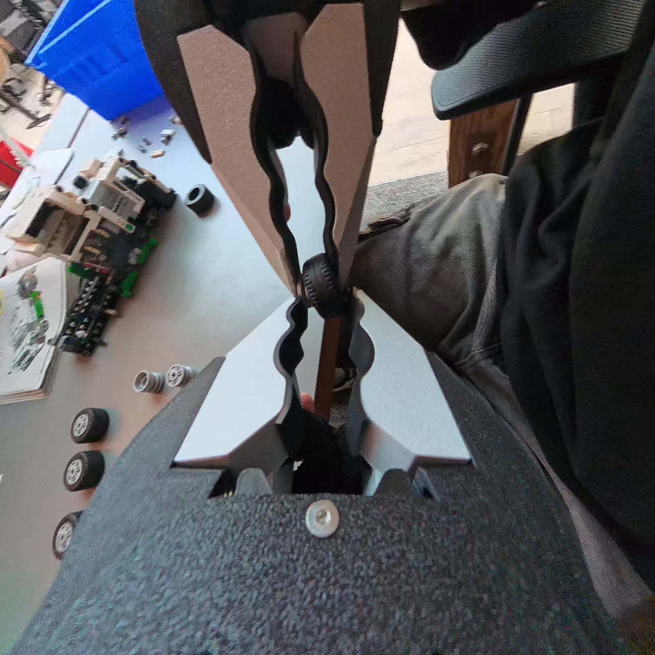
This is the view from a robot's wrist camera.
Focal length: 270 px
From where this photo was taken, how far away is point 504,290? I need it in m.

0.248 m

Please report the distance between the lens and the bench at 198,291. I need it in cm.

26.4 cm

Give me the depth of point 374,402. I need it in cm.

7.8 cm

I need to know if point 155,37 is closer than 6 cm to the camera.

Nope

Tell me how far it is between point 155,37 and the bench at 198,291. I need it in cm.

19.0 cm

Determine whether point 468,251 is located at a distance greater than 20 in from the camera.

Nope

